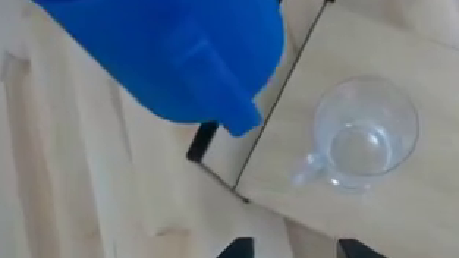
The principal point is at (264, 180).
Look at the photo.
What is the position of the handle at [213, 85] expressed in the camera frame? Axes: x right, y down, z forward. Answer in inches. Answer: (-0.7, -1.3, 6.9)
